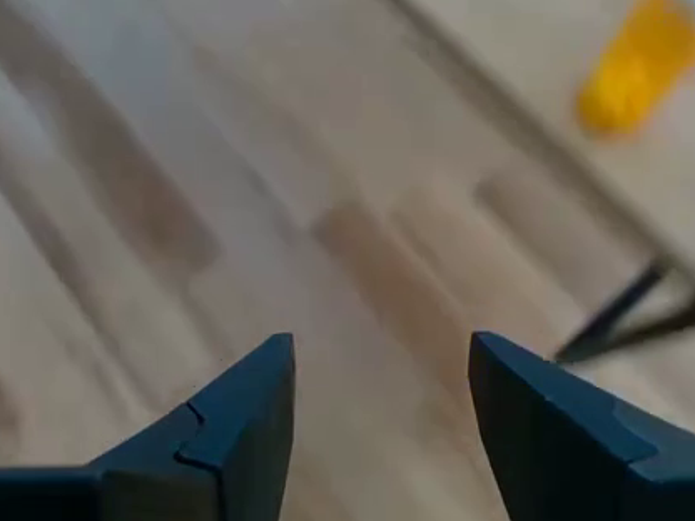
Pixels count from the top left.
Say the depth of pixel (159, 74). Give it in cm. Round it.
36 cm
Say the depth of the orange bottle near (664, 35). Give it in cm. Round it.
14 cm
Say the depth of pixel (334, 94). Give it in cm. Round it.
35 cm
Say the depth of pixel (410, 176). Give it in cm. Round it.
33 cm
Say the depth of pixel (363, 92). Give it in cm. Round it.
35 cm
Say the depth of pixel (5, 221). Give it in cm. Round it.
33 cm
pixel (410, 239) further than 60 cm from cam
no
